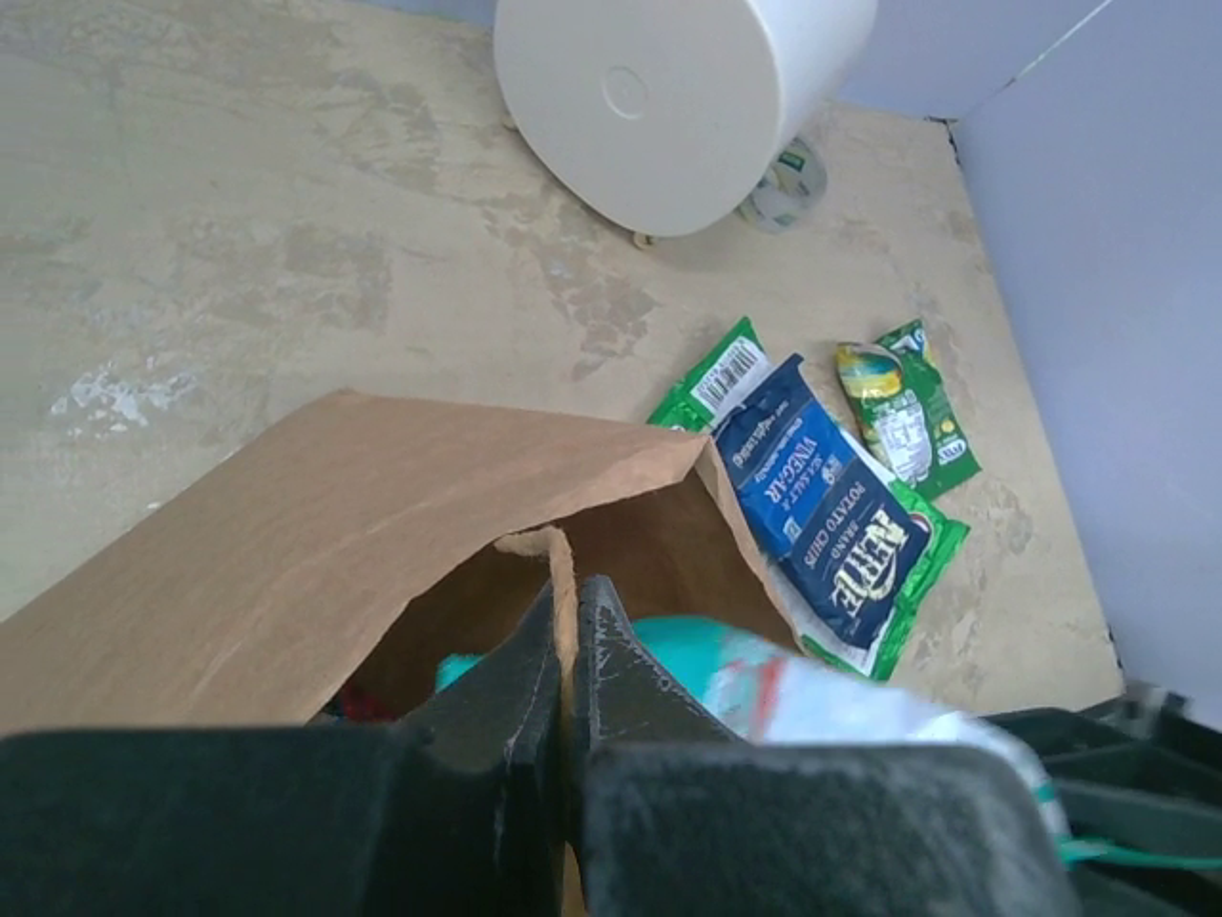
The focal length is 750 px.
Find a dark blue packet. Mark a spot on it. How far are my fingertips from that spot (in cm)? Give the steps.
Where the fingertips would meet: pixel (579, 590), depth ≈ 14.8 cm
Dark blue packet: pixel (842, 539), depth ≈ 61.8 cm
Forward = object depth - fingertip depth = 61.8 - 14.8 = 47.0 cm
Right of the fingertips ≈ 19.3 cm
Down from the fingertips ≈ 3.7 cm
Straight-line distance = sqrt(forward^2 + right^2 + down^2) = sqrt(47.0^2 + 19.3^2 + 3.7^2) = 50.9 cm
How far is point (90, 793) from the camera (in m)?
0.031
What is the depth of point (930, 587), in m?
0.671
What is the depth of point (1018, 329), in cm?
91.0
